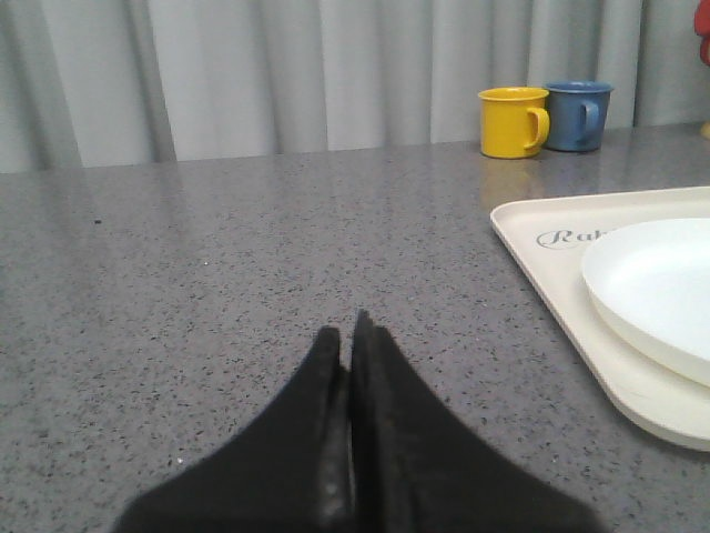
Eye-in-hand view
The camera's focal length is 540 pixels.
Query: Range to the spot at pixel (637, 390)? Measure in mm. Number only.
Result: 251
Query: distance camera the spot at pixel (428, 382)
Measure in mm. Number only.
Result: 269
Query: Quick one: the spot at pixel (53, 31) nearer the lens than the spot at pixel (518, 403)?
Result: No
